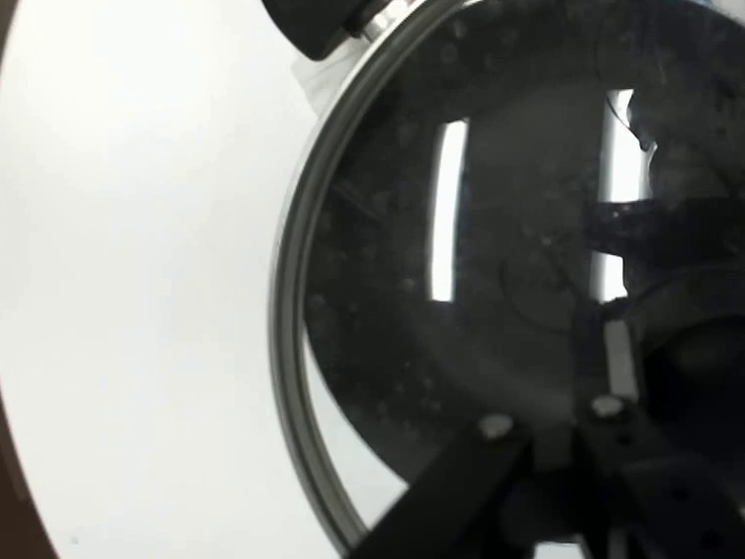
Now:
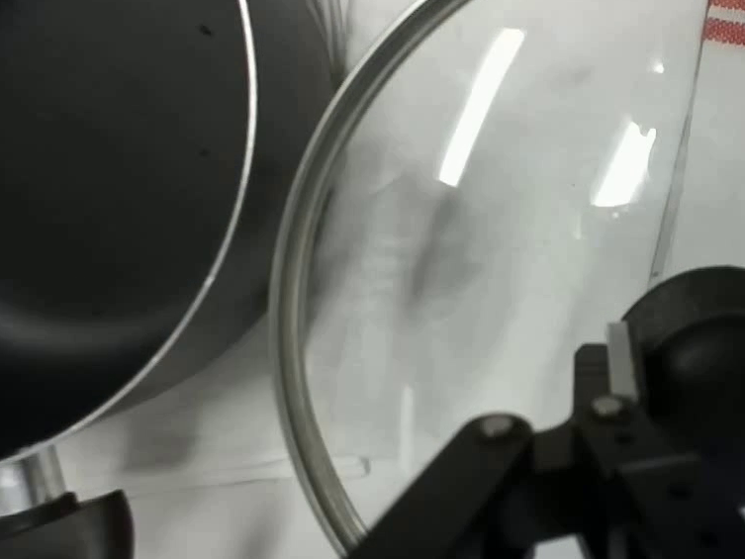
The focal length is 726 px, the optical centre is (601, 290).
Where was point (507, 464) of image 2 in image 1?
on the gripper
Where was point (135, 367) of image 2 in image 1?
hidden
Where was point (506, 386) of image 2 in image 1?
out of view
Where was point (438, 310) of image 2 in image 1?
out of view
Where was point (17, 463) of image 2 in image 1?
out of view
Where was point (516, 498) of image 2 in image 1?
on the gripper
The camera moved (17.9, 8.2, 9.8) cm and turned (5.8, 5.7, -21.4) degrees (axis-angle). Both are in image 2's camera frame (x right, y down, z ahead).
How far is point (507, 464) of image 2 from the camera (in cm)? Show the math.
In image 1: it moves with the camera, so can't triangulate
Depth by eye ≈ 10.8 cm
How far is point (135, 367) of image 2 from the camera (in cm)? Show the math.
In image 1: hidden, so can't triangulate
Depth by eye ≈ 30.9 cm
